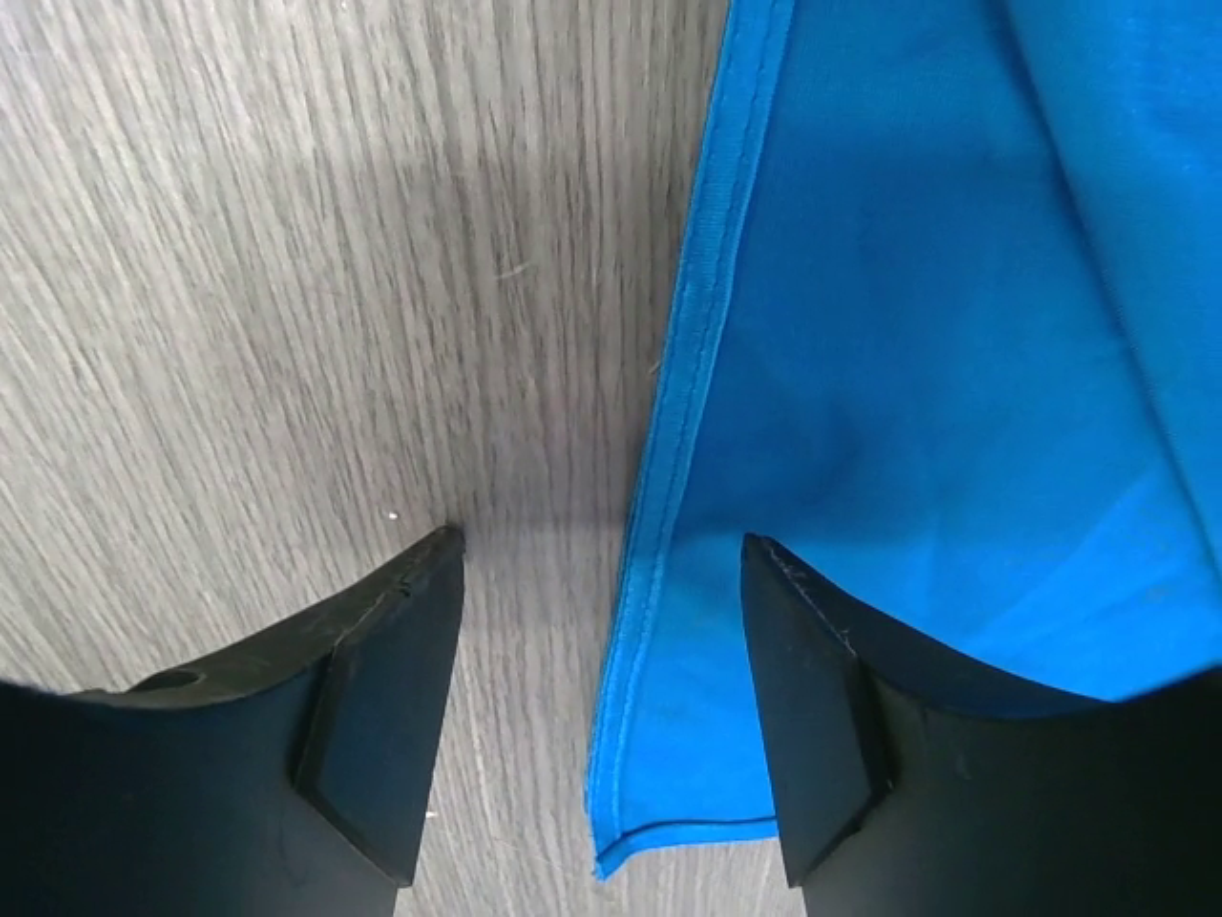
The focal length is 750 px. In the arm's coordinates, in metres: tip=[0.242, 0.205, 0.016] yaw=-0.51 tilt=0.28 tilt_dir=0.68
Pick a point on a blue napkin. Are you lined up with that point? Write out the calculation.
Blue napkin: at (944, 362)
Where the gripper would land: (598, 534)
Error right in the picture ≈ 0.061 m
Error up in the picture ≈ 0.040 m
Picture right, in the arm's axes = (cos(yaw), sin(yaw)) = (cos(-0.51), sin(-0.51)) = (0.873, -0.488)
Picture up, in the arm's axes = (-sin(yaw), cos(yaw)) = (0.488, 0.873)
Move = error right × picture right + error up × picture up = 0.061 × (0.873, -0.488) + 0.040 × (0.488, 0.873) = (0.073, 0.005) m
Goal = tip + move = (0.242, 0.205) + (0.073, 0.005) = (0.315, 0.210) m
Length of the move = √(0.073² + 0.005²) = 0.073 m
Lined up (within 0.02 m)? 0.073 ≥ 0.02, so no
